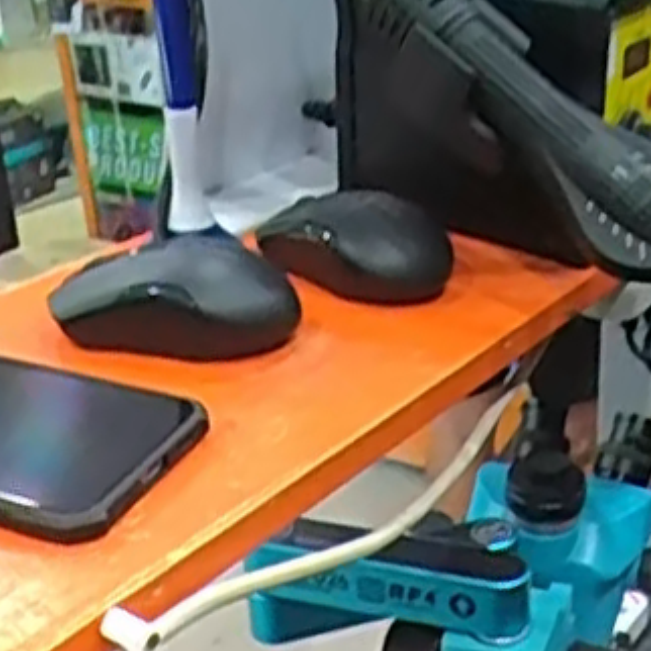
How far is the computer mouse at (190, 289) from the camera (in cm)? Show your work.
Edges: (47, 302), (300, 302)
True size ≈ 10.8 cm
Apparent size = 300 - 47 = 253 px
Focal length ≈ 1200 px
Depth = focal length · true size / apparent size = 1200 · 10.8 / 253 = 51.2 cm
